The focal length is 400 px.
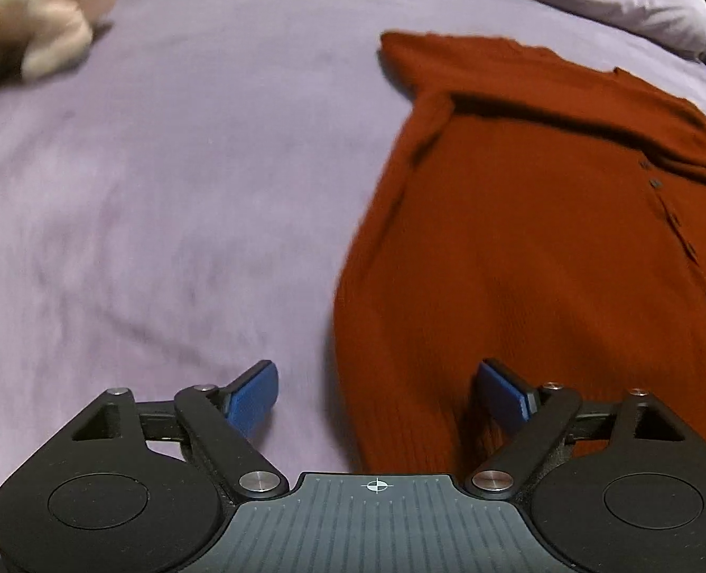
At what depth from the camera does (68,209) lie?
212 millimetres

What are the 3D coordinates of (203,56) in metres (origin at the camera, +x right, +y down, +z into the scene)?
(-0.165, -0.246, 0.352)

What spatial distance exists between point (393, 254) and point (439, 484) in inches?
5.39

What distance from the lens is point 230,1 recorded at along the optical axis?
0.489 meters

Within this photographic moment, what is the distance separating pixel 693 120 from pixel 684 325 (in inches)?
13.20

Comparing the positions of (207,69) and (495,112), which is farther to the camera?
(207,69)

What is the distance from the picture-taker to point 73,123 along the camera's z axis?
0.922 feet

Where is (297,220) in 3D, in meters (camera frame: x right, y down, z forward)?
(-0.031, -0.036, 0.215)

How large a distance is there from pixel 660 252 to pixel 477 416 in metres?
0.176

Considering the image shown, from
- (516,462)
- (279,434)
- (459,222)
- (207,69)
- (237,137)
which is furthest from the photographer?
(207,69)

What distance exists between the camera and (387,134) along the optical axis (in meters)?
0.266

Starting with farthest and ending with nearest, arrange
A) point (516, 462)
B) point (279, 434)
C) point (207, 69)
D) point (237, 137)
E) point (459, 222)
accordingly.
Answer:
point (207, 69) → point (237, 137) → point (459, 222) → point (279, 434) → point (516, 462)

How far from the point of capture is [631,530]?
0.041 meters

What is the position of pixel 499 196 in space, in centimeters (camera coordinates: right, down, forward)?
(8.5, -5.2, 21.5)

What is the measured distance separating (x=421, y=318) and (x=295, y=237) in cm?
8.2

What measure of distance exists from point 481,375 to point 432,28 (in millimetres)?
456

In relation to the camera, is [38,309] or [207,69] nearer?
[38,309]

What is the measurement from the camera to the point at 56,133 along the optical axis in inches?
10.75

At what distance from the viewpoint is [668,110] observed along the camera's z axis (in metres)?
0.313

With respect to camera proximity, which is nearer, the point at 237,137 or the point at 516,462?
the point at 516,462

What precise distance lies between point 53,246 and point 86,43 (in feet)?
1.217

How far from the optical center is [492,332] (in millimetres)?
162

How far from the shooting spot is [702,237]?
0.211m
